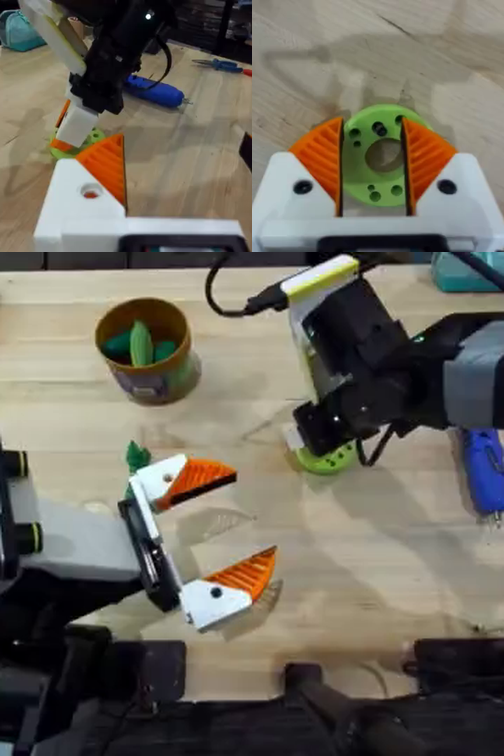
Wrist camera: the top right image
[request] Need depth of the green disc at column 376, row 164 from the camera. (Unit: mm) Leave out the unit.
[reply] 235
[request] Less than 300mm between the lens and the surface at column 346, row 45?
[reply] Yes.
[request] Say the depth of the surface at column 399, row 58. (Unit: mm) Leave out the unit.
[reply] 221
